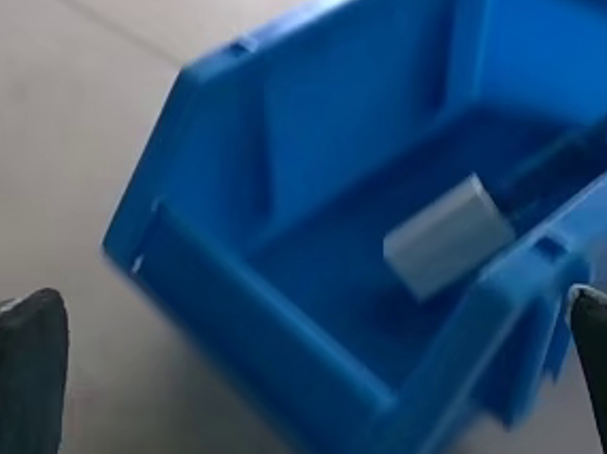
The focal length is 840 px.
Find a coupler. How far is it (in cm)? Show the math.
Pixel: (456, 237)
Opposite edges: (397, 275), (495, 206)
Apparent span = √((495 - 397)² + (275 - 206)²) = 120 px
Actual span ≈ 3.5 cm
Depth = focal length × actual span / apparent span = 840 × 3.5 / 120 = 24.5 cm
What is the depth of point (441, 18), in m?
0.283
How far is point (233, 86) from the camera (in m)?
0.235
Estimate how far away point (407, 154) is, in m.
0.305
